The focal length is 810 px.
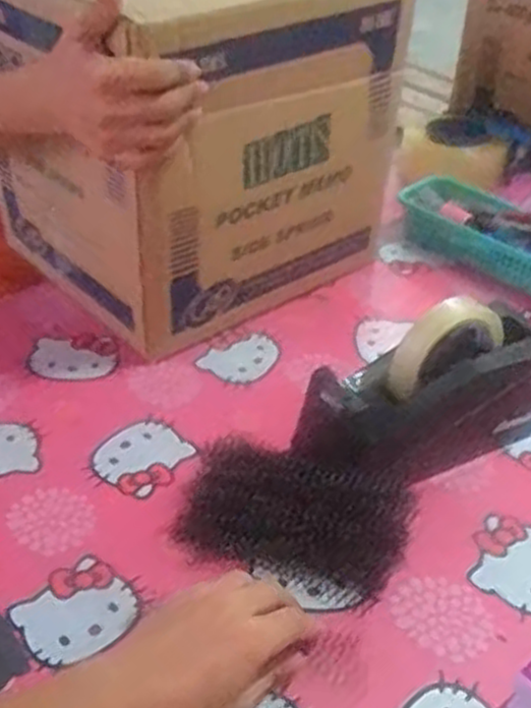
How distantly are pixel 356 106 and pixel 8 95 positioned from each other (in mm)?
308

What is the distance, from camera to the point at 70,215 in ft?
2.550

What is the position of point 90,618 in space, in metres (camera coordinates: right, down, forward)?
(-0.118, 0.179, 0.533)

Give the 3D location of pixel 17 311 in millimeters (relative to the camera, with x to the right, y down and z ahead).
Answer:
(-248, -41, 811)

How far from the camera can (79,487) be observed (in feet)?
2.067

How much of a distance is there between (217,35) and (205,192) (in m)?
0.122

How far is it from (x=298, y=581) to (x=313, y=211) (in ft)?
1.257

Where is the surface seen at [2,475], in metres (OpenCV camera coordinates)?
(-0.211, 0.098, 0.639)

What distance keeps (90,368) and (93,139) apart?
0.220m

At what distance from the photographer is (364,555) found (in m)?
0.572

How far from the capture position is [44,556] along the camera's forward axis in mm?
573

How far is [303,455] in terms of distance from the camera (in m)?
0.596

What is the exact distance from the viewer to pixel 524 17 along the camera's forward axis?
1.067 m

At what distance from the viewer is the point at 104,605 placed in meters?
0.541

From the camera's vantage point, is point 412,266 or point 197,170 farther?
point 412,266

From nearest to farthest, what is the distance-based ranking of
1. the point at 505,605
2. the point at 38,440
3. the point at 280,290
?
the point at 505,605, the point at 38,440, the point at 280,290

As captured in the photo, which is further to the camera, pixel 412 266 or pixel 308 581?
pixel 412 266

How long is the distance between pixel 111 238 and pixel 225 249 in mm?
103

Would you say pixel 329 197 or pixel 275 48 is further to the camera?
pixel 329 197

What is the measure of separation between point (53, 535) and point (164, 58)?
360 millimetres

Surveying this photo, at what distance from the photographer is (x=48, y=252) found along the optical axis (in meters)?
0.855

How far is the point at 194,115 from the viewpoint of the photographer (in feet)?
2.110

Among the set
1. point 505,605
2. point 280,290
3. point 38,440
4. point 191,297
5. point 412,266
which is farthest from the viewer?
point 412,266
